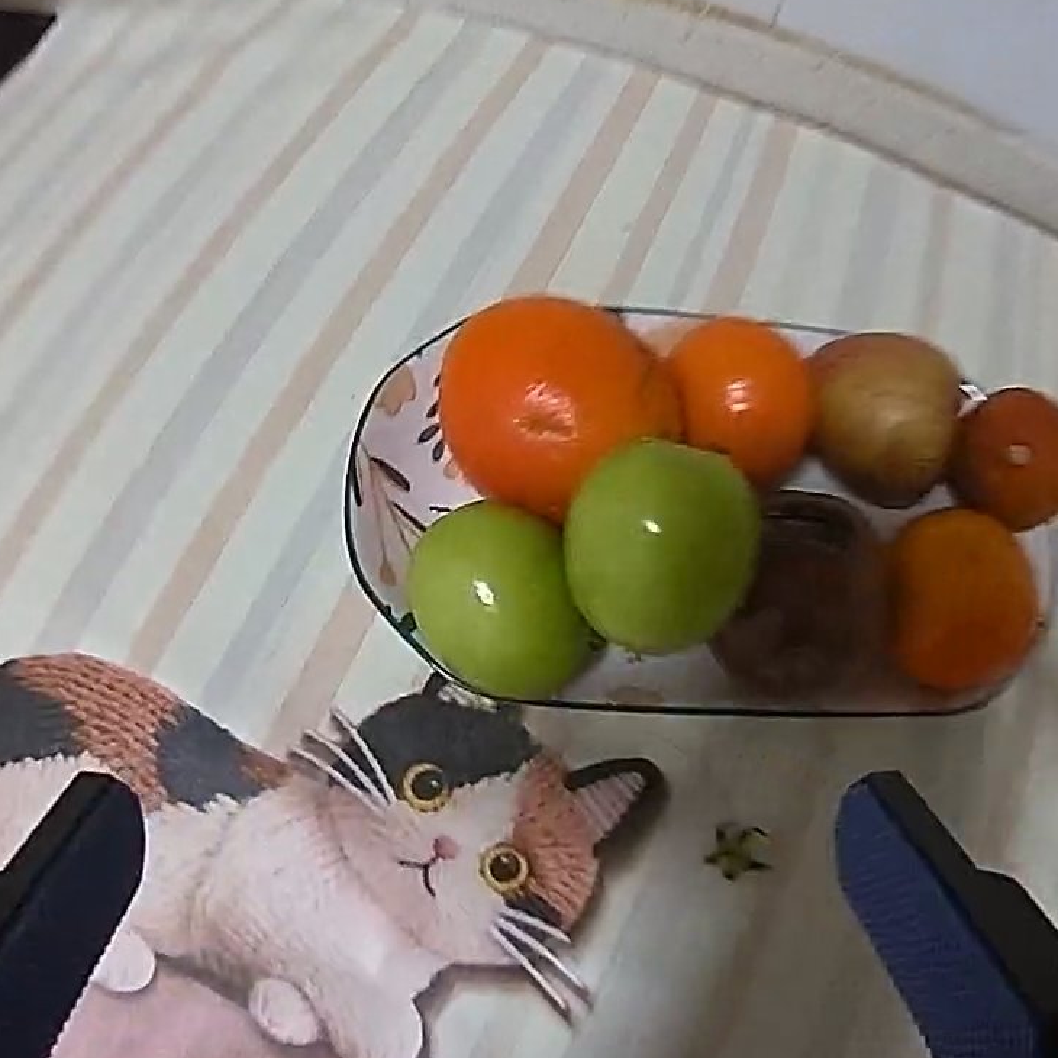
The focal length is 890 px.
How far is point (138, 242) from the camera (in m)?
0.392
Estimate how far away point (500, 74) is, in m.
0.440
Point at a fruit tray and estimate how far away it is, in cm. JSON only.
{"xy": [402, 473], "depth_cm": 32.5}
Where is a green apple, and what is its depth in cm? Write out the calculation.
Pixel: (667, 518)
Edges: (636, 651), (682, 445)
Size in the image = √((682 − 636)² + (651 − 445)²) = 211 px
Real size ≈ 5.8 cm
Depth = focal length × real size ÷ size in the image = 890 × 5.8 ÷ 211 = 24.5 cm
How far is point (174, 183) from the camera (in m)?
0.408
